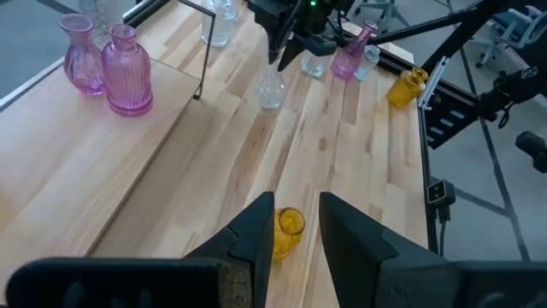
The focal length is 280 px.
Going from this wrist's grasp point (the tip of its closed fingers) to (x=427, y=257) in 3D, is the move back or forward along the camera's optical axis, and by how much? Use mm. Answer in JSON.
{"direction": "back", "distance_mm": 50}

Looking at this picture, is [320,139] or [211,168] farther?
[320,139]

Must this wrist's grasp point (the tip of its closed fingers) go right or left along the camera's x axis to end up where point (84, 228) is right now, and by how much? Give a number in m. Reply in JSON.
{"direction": "left", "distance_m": 0.237}

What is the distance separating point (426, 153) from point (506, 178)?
233.9 centimetres

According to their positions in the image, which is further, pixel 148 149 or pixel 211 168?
pixel 211 168

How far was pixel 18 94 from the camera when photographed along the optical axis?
41.1 cm

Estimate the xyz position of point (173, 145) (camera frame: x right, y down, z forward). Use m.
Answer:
(-0.174, -0.018, 0.474)

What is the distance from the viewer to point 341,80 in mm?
741

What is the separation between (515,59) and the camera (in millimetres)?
3408

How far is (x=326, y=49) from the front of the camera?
0.452 metres

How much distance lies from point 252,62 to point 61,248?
0.519m

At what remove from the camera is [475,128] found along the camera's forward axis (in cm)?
266.0

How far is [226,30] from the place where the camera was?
62.9 centimetres

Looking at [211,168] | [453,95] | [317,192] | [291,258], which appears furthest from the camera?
[453,95]

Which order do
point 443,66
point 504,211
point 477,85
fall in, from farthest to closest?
point 477,85 → point 504,211 → point 443,66

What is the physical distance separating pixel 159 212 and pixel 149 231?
30mm

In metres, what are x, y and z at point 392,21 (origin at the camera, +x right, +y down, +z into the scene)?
(1.336, -1.529, 3.124)

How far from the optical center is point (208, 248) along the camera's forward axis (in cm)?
6.3

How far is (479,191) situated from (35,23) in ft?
10.486

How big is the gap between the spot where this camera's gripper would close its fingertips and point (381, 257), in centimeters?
5.1

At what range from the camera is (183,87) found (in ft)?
1.614

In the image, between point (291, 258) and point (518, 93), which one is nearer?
point (291, 258)

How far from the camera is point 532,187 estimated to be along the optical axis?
2411 millimetres

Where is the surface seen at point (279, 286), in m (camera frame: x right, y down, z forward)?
(0.007, 0.191, 0.406)

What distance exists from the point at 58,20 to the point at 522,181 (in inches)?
145.43

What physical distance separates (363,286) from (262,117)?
522 millimetres

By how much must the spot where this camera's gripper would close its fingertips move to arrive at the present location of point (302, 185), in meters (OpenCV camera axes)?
(0.040, 0.034, 0.407)
